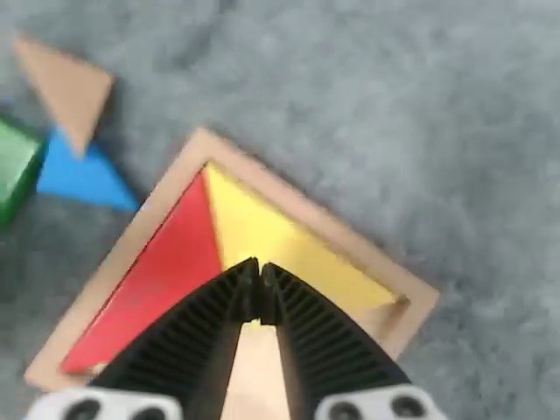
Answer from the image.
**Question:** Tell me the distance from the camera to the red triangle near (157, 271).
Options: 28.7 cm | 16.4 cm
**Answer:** 16.4 cm

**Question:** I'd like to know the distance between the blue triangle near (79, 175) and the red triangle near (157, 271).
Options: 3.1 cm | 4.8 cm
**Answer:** 4.8 cm

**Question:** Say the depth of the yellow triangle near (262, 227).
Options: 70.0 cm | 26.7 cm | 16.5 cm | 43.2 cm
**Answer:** 16.5 cm

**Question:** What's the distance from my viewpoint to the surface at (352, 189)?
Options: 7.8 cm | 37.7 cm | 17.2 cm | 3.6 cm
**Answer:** 17.2 cm

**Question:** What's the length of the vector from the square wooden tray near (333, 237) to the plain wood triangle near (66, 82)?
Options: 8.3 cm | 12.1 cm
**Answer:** 12.1 cm

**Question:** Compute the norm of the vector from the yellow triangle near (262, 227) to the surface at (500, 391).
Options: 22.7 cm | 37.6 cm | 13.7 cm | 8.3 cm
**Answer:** 13.7 cm

